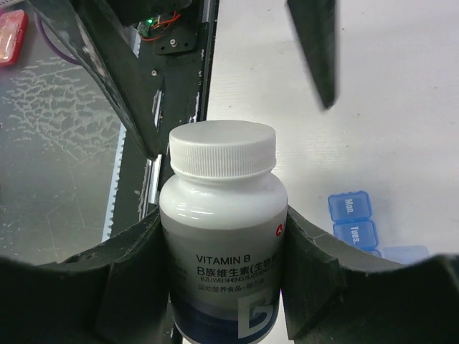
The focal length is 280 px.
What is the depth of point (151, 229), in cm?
10.2
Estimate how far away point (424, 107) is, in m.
0.296
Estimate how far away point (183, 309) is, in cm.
11.0
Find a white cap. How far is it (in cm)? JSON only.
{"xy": [212, 150], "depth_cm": 8.4}
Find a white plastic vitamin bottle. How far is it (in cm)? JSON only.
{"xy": [224, 201], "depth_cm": 8.9}
